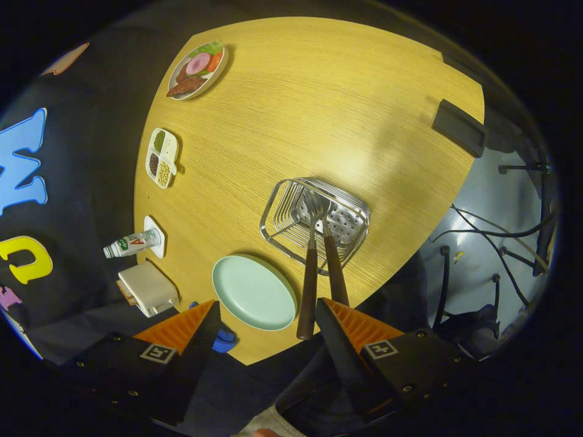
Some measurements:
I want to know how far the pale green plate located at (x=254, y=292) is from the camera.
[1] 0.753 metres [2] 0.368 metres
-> [2] 0.368 metres
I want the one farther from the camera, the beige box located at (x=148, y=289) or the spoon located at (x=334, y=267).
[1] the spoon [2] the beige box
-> [2] the beige box
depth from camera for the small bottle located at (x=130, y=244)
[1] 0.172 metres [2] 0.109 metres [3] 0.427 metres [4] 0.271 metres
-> [3] 0.427 metres
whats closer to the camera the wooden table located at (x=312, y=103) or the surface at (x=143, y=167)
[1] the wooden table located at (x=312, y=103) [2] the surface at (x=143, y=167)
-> [1] the wooden table located at (x=312, y=103)
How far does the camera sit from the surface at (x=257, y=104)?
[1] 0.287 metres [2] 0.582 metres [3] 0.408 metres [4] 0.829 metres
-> [1] 0.287 metres
